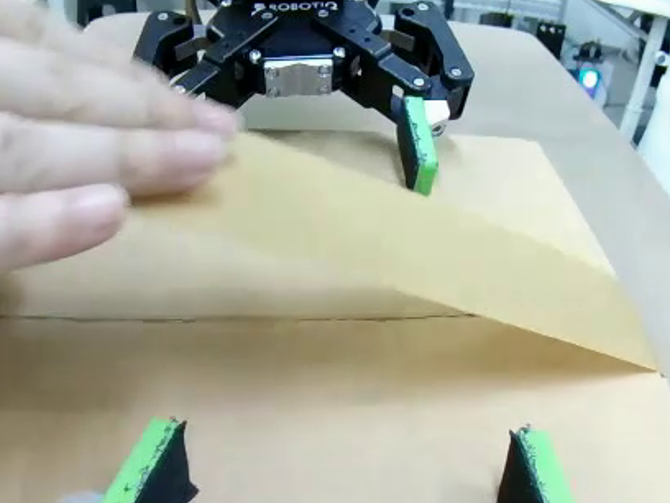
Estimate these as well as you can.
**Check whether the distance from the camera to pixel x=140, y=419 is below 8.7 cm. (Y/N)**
N.

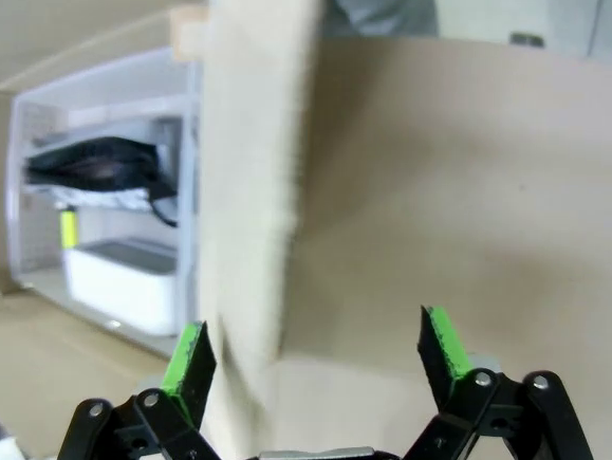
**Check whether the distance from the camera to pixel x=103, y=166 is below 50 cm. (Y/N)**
Y.

